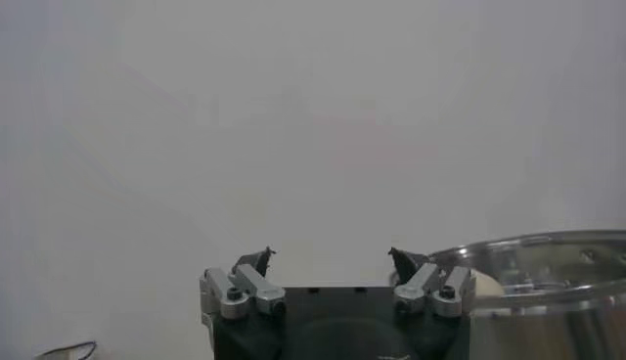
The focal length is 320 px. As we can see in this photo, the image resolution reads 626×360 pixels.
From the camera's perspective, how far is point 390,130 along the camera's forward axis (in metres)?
0.702

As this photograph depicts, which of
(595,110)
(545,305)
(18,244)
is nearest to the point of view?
(545,305)

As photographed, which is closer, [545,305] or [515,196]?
[545,305]

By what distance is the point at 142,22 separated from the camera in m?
0.681

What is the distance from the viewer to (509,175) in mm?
707

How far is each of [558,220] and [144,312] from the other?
90.2cm

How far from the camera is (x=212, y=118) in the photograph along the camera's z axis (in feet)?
2.231

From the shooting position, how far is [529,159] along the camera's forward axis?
0.712 metres

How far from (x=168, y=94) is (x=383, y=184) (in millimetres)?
495

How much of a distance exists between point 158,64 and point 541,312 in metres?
0.753

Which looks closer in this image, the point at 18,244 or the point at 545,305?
the point at 545,305

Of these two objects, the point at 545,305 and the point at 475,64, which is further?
the point at 475,64

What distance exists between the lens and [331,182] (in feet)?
2.252

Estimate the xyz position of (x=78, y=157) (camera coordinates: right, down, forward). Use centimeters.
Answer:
(-48.6, -5.0, 65.7)

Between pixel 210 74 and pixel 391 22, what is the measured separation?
41.7 cm

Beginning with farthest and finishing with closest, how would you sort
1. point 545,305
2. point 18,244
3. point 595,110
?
point 595,110, point 18,244, point 545,305

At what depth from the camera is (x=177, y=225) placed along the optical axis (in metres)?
0.661

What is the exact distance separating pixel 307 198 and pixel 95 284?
46.3cm

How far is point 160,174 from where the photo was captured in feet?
2.184

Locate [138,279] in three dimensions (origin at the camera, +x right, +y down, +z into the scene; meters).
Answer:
(-0.358, 0.199, 0.649)

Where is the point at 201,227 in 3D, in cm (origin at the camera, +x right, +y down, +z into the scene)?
(-23.3, 9.5, 66.4)

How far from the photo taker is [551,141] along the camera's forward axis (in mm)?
718

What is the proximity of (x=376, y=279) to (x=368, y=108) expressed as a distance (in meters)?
0.367
